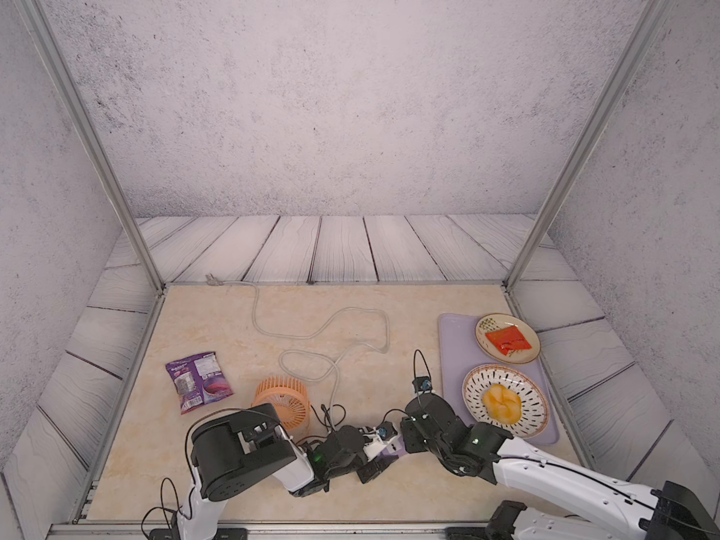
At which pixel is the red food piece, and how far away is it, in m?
(508, 339), 1.059 m
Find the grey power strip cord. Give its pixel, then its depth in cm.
(298, 361), 104.5 cm
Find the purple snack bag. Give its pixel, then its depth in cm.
(200, 380), 96.9 cm
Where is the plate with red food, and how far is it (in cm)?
(507, 339), 105.9 cm
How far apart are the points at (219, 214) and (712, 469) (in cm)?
119.6
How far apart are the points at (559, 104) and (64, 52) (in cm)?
109.0
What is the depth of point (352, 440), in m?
0.71
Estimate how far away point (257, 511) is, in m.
0.80
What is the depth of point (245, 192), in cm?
102.6
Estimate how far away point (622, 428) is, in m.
0.83
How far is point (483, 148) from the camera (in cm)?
93.1
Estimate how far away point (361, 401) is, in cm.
96.3
